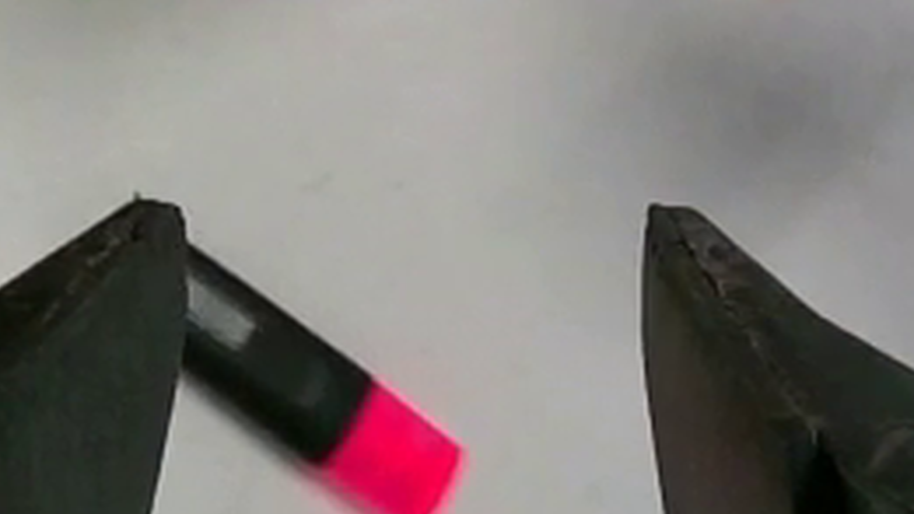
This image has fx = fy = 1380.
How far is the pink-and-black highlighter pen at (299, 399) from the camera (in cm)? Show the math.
True size: about 2.5 cm
Edges: (272, 435), (337, 352)
Apparent size = sqrt((337 - 272)^2 + (435 - 352)^2) = 105 px
Distance = focal length * true size / apparent size = 1380 * 2.5 / 105 = 32.9 cm
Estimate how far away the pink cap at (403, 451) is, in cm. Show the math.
True size: about 2.6 cm
Edges: (362, 506), (428, 419)
Apparent size = sqrt((428 - 362)^2 + (506 - 419)^2) = 109 px
Distance = focal length * true size / apparent size = 1380 * 2.6 / 109 = 32.9 cm
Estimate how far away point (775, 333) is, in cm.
10.3
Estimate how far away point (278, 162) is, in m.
0.36
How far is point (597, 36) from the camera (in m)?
0.45
